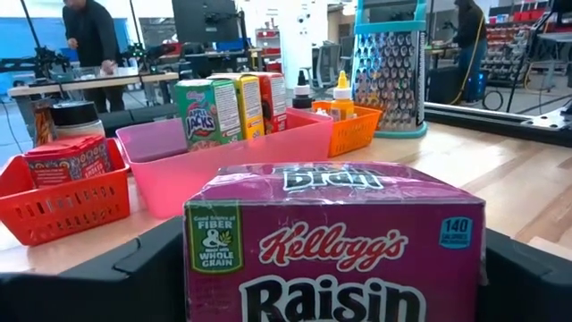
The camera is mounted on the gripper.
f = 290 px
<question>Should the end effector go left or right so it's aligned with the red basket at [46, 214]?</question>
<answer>Left for the red basket at [46, 214].</answer>
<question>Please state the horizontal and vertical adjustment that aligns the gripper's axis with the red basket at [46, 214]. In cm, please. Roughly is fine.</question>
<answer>Move the gripper 23 cm left and 8 cm down.</answer>
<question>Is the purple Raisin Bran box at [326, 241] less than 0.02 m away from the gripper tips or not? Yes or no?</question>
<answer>No.</answer>
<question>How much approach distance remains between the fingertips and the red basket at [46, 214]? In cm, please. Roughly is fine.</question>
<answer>Around 14 cm to go.</answer>
